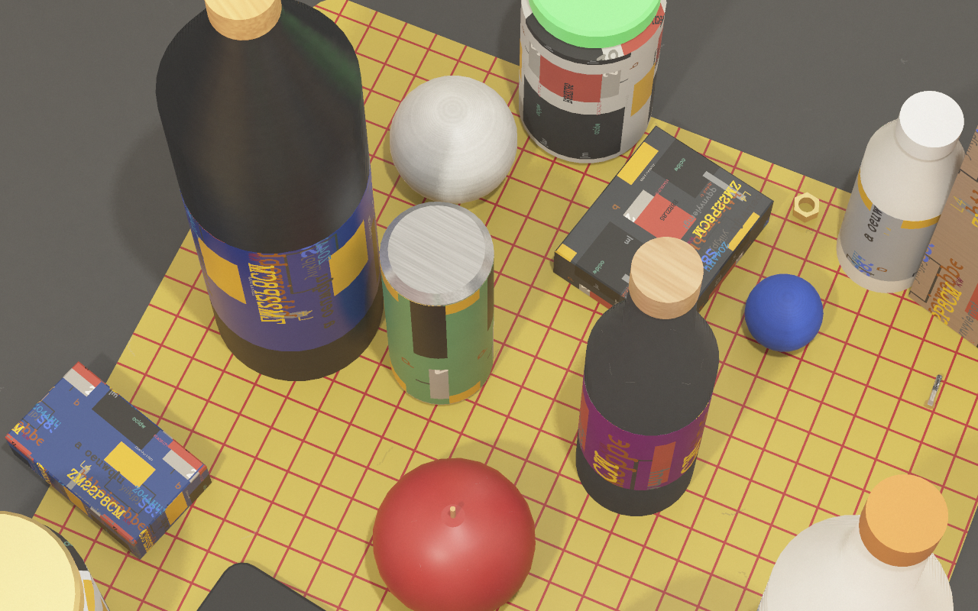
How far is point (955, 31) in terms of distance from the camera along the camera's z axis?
1.271 metres

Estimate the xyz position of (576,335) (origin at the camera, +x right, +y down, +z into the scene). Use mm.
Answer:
(45, 16, 1196)

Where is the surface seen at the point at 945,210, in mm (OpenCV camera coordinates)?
(219, -46, 1110)

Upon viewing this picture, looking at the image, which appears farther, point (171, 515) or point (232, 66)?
point (171, 515)

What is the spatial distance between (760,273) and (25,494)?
0.394m

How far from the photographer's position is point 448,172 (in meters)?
1.177

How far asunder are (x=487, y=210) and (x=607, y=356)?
8.78 inches

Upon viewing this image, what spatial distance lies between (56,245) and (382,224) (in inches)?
6.77

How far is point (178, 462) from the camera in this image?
3.740ft

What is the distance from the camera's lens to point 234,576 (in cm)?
113.6

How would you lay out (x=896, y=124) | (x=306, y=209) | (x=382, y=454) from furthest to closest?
(x=382, y=454)
(x=896, y=124)
(x=306, y=209)

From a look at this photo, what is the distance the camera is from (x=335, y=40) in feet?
3.222

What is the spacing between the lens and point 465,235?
1071 millimetres

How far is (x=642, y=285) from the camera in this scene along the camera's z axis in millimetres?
954

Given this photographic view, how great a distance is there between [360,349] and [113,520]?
15.4cm

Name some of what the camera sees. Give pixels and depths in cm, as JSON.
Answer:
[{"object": "can", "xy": [438, 301], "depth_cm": 106.0}, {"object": "bottle", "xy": [647, 385], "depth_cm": 101.5}]

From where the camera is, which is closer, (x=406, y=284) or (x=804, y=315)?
(x=406, y=284)

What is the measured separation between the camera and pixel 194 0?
1.279 m
